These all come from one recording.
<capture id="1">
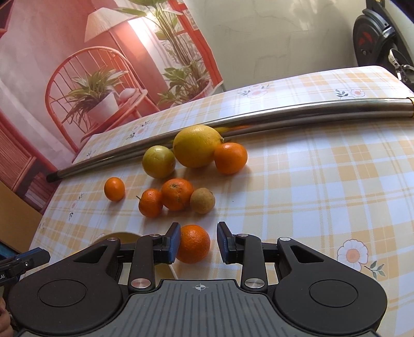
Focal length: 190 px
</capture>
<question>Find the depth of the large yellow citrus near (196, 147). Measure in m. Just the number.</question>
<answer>0.224</answer>
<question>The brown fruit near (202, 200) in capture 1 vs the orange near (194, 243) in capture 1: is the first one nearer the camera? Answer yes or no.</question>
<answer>No</answer>
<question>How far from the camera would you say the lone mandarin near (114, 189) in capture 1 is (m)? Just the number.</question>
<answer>0.277</answer>
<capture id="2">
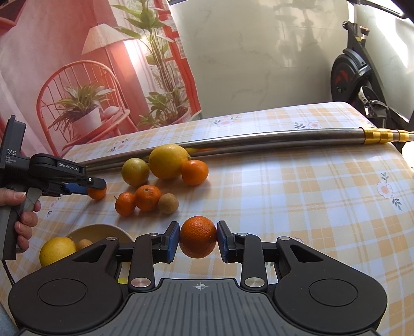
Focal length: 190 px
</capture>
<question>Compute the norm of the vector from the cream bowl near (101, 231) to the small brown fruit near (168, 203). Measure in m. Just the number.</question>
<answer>0.100</answer>
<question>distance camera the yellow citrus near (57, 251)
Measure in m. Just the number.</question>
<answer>0.183</answer>
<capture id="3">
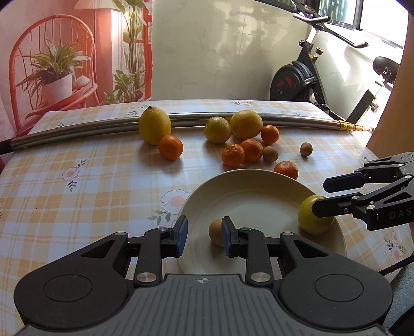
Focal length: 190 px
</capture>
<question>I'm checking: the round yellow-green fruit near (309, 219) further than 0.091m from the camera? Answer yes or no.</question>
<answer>Yes</answer>
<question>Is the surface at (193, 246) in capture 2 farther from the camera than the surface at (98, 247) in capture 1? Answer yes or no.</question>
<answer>Yes</answer>
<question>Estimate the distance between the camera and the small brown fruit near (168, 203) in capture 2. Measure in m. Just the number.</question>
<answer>0.241</answer>
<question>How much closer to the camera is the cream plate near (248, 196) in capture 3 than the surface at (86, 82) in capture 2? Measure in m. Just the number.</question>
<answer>0.400</answer>
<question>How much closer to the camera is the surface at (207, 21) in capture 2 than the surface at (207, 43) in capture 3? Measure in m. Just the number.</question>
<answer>0.228</answer>
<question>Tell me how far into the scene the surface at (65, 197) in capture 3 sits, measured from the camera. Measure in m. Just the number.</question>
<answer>0.215</answer>
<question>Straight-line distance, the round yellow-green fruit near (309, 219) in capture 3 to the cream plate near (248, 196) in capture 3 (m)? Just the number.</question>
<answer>0.083</answer>
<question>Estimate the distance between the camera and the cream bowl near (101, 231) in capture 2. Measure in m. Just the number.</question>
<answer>0.228</answer>
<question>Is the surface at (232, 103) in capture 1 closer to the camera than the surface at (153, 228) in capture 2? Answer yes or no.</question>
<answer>No</answer>
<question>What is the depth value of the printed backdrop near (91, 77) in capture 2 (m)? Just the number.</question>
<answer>0.651</answer>
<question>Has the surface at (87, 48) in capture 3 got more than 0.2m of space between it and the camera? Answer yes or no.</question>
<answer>Yes</answer>
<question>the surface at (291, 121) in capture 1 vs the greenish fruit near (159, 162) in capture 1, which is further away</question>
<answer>greenish fruit near (159, 162) in capture 1</answer>
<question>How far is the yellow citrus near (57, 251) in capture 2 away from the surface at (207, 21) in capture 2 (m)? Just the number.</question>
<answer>1.343</answer>
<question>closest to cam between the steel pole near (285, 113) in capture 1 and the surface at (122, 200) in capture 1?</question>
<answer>steel pole near (285, 113) in capture 1</answer>
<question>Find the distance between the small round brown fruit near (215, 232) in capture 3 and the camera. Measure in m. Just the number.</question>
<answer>0.178</answer>
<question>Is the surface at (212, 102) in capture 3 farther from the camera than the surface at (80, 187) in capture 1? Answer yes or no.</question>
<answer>Yes</answer>
